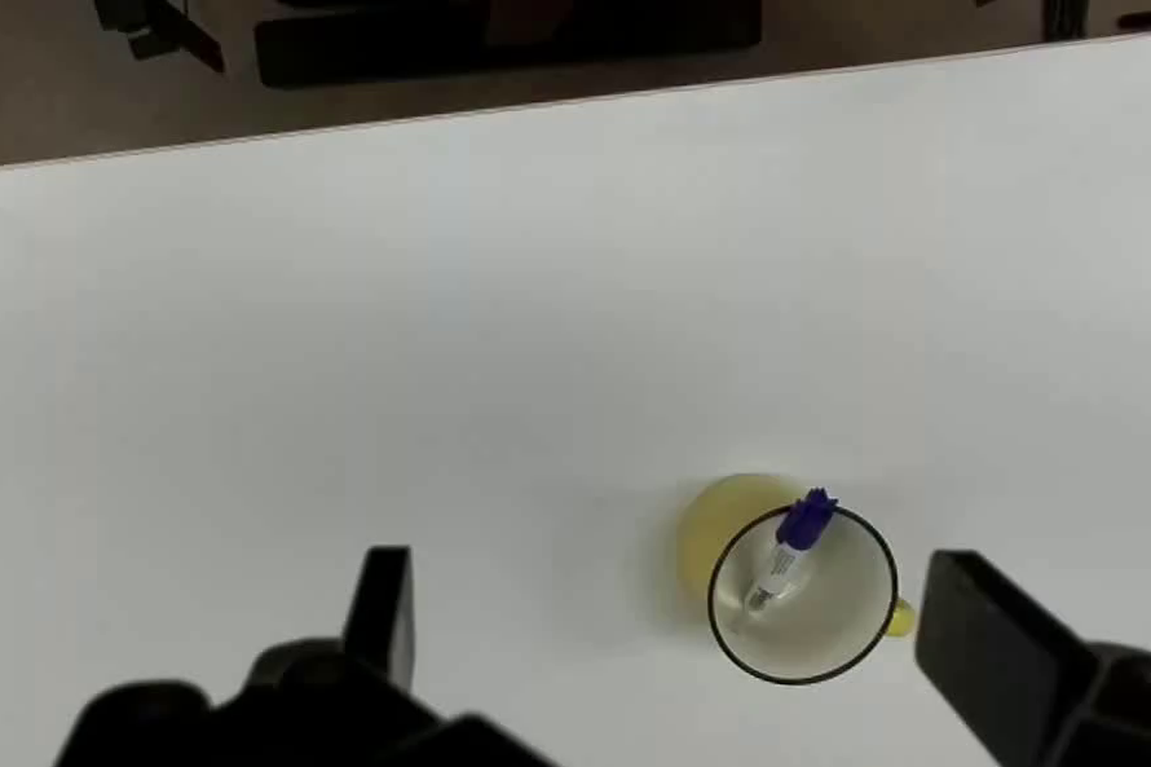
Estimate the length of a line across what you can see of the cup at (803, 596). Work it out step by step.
Physical span ≈ 11.8 cm
Edge pixels: (732, 476), (846, 669)
Span in pixels = √((846 - 732)² + (669 - 476)²) = 224 px
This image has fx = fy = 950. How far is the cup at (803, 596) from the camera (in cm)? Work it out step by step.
Depth = focal length × physical span / span in pixels = 950 × 11.8 / 224 = 50.0 cm
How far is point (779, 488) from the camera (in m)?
0.52
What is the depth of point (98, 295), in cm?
50.3
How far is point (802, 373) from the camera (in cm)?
53.3
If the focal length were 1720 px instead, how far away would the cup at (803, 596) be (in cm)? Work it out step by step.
Depth = focal length × physical span / span in pixels = 1720 × 11.8 / 224 = 90.6 cm
